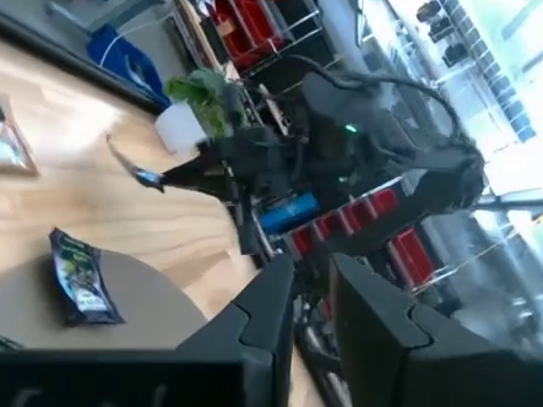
- Give me the depth of the spot at pixel (479,115).
Options: 2.3 meters | 4.0 meters
- 4.0 meters
- how far away is the spot at pixel (291,42) from the camera in this shot
Options: 2.7 meters | 9.0 meters | 4.9 meters | 16.3 meters
- 4.9 meters
- Seen from the camera, which is farther off, the spot at pixel (185,335) or the spot at pixel (359,64)?
Options: the spot at pixel (185,335) | the spot at pixel (359,64)
- the spot at pixel (359,64)
- How far off is the spot at pixel (120,19) from whoever took this picture?
Options: 1.3 meters | 0.6 meters | 5.7 meters | 2.7 meters
- 2.7 meters
